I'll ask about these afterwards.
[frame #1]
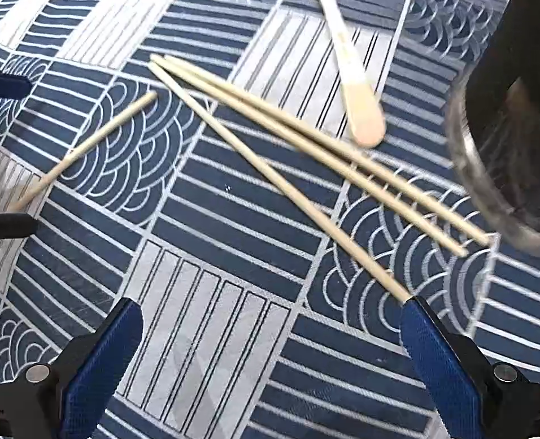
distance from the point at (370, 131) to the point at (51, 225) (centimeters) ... 17.1
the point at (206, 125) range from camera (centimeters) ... 16.6
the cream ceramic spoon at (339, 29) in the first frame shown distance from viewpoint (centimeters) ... 16.5
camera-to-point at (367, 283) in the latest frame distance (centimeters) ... 13.7
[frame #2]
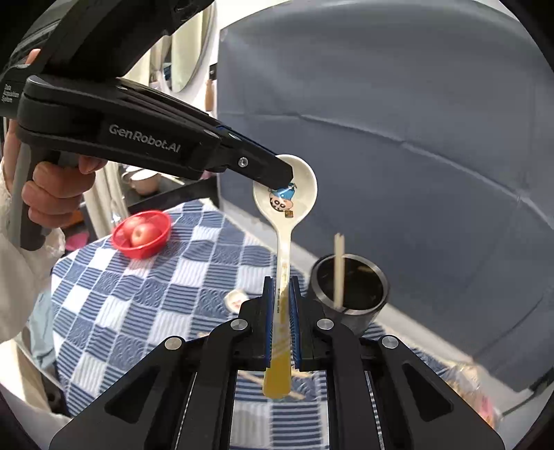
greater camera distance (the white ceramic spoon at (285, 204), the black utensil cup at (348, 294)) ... black utensil cup
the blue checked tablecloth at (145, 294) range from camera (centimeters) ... 37.7
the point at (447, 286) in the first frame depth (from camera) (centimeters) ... 13.2
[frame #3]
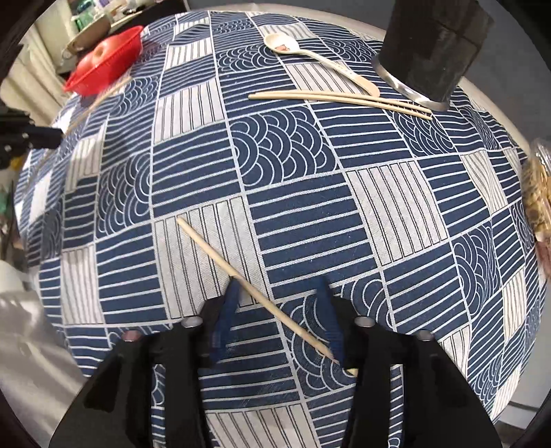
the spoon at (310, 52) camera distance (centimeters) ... 17.3
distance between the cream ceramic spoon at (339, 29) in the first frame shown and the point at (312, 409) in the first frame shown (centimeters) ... 18.5
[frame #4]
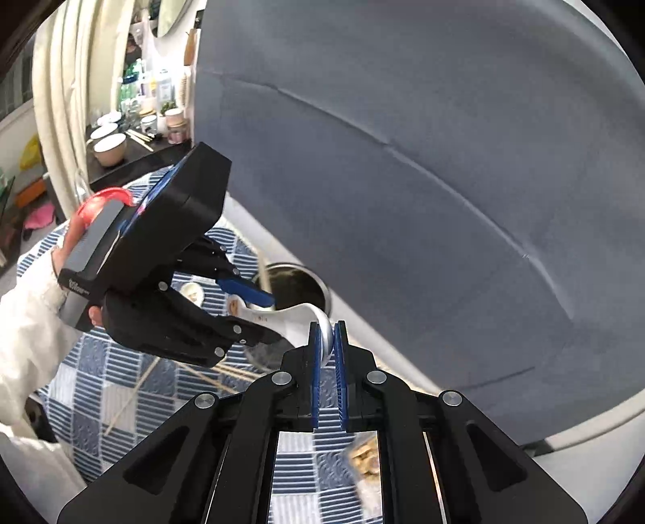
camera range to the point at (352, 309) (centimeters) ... 47.5
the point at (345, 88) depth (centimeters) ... 25.5
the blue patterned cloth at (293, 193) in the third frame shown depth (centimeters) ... 14.5
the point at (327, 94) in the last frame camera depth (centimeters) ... 27.5
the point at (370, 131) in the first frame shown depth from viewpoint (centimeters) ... 14.8
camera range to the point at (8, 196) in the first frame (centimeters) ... 17.6
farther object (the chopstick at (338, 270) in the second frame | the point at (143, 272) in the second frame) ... point at (143, 272) in the second frame
